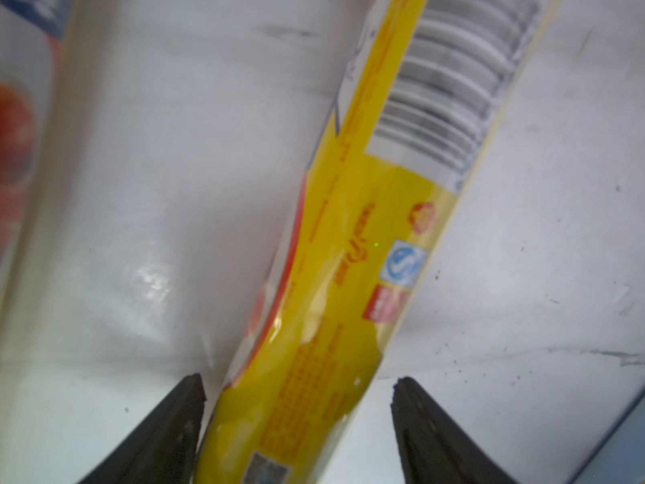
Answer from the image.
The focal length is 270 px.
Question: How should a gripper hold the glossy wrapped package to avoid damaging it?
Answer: Gently, without crushing or tearing the wrapper.

Question: Give the 3D distance separating pixel 38,376 and pixel 595,386. Roughly is fine. Answer in a sentence.
Answer: Pixel 595,386 lies at a distance from pixel 38,376 of about 25 cm.

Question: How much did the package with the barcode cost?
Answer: The photo doesn't show its price, so I can't tell.

Question: How far is it from pixel 88,294 over to the spot seen at 340,293? Roughly is fine. Answer in a sentence.
Answer: A string stretched from pixel 88,294 to the spot seen at 340,293 would measure 8 cm.

Question: the depth at pixel 429,332? Roughly is fine. Answer in a sentence.
Answer: Pixel 429,332 lies at roughly 12 cm from the camera.

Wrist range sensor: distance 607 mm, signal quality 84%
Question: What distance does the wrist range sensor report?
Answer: 607 mm

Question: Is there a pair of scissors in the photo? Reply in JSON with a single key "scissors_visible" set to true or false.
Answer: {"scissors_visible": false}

Question: what is distance between pixel 429,332 and pixel 231,324
Roughly is fine. Answer in a sentence.
Answer: The direct distance between pixel 429,332 and pixel 231,324 works out to 8 cm.

